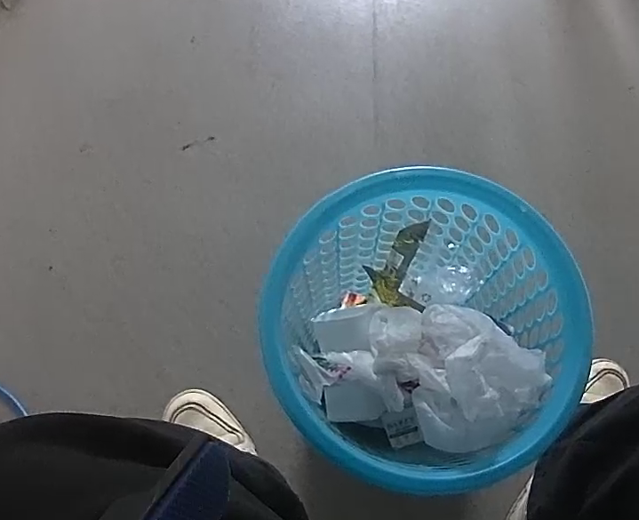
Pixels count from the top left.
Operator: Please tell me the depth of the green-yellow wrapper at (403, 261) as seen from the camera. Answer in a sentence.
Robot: The green-yellow wrapper at (403, 261) lies at roughly 53.4 cm from the camera.
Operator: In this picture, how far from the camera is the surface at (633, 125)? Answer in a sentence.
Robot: From where the picture was taken, the surface at (633, 125) is about 79.0 cm away.
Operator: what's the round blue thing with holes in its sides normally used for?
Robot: holding trash
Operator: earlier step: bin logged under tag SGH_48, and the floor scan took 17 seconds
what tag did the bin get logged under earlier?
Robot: the bin was logged under tag SGH_48.
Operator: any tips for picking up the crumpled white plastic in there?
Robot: pinch a loose fold and lift slowly so it doesn't tear or drag other stuff out with it.
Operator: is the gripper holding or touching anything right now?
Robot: no, nothing that can be seen
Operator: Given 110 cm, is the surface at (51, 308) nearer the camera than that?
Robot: Yes.
